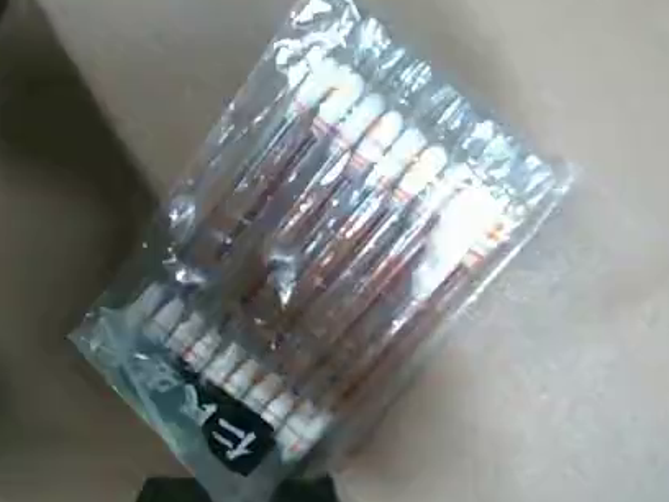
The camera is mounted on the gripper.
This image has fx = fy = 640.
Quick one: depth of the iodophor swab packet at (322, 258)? Around 15.5cm.
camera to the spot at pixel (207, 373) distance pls The spot at pixel (207, 373) sits about 15.7cm away.
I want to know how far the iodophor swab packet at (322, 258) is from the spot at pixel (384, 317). About 2.1cm.
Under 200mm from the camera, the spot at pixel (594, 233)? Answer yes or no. yes
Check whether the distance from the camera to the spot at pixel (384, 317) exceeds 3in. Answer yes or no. yes
